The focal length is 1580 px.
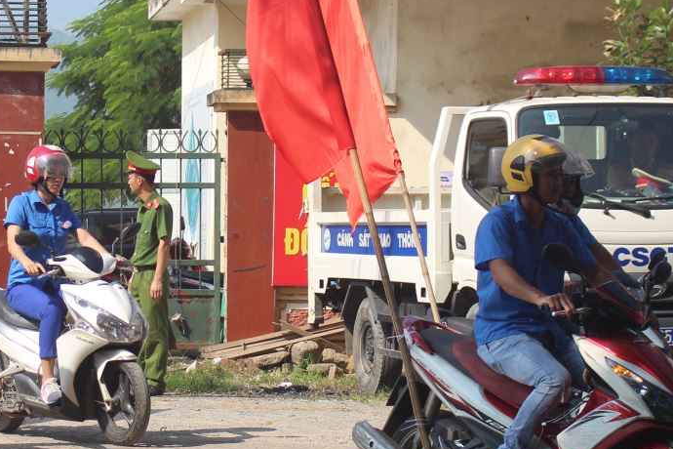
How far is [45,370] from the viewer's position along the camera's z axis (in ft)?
30.2

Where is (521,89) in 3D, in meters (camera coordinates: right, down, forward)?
(1.91, -1.40, 16.70)

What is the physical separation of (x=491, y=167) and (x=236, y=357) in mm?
5485

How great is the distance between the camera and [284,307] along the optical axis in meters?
17.2

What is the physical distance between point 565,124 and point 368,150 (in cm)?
282

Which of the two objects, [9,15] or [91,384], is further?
[9,15]

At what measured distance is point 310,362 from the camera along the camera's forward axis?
605 inches

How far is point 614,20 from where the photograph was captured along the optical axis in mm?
16669

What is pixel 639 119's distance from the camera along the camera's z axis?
11747 millimetres

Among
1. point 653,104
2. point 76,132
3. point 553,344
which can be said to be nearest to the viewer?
point 553,344

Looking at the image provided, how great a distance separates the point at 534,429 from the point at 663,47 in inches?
426

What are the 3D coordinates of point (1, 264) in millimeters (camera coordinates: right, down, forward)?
(-3496, 409, 16274)

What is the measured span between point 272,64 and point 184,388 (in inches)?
249

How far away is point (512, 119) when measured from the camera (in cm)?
1169

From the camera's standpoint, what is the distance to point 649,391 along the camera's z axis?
6.04 metres

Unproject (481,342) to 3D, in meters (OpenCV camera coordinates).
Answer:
(0.59, 0.48, 6.48)

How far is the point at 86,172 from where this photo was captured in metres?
18.0

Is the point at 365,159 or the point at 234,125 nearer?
the point at 365,159

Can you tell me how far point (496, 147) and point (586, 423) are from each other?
5468 mm

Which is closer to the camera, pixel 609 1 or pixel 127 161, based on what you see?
pixel 127 161

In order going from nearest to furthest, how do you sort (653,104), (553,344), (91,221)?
(553,344) → (653,104) → (91,221)

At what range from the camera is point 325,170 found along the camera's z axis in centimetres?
778

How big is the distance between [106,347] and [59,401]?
1.38 ft
